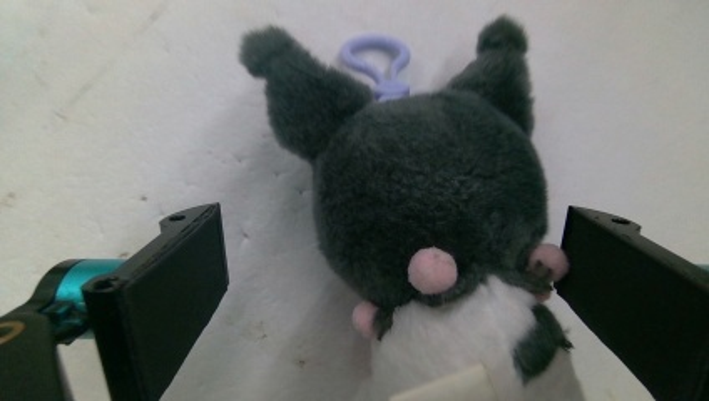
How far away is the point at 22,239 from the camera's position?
0.120 meters

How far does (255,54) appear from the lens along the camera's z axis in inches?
3.98

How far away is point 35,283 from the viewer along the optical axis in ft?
0.380

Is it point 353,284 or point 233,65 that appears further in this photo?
point 233,65

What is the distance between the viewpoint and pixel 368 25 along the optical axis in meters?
0.154

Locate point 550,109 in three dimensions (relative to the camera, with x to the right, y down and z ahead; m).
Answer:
(0.082, -0.037, 0.149)

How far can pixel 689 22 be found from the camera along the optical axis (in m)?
0.168

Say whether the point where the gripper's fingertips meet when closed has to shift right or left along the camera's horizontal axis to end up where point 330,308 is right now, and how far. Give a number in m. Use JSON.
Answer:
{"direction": "left", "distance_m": 0.018}

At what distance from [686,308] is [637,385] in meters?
0.075

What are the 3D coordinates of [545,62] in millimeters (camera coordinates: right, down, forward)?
(83, -59, 155)

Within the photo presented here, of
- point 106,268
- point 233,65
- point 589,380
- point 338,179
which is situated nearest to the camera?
point 106,268

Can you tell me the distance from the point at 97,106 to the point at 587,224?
16.4 cm

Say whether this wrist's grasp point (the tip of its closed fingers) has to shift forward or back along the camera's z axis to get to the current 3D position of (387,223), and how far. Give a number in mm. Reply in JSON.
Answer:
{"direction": "back", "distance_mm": 35}

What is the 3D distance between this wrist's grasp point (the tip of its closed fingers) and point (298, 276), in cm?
3.6

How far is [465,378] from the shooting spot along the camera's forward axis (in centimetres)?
6.5

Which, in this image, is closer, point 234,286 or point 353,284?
point 353,284

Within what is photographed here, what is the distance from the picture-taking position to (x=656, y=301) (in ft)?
0.219

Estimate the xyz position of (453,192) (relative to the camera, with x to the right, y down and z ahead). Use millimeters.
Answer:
(21, -1, 76)

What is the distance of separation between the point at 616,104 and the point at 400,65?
3.67 inches

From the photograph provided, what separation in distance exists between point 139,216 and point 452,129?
0.353ft

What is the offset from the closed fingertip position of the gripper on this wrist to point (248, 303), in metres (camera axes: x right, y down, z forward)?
(-0.045, 0.027, 0.006)

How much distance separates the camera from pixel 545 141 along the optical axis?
14.4 centimetres

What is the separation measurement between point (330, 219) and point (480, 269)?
0.036m

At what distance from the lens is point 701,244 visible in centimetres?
13.6

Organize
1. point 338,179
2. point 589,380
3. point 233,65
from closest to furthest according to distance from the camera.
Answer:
point 338,179, point 589,380, point 233,65

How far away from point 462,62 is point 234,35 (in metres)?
0.095

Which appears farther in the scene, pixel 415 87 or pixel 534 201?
pixel 415 87
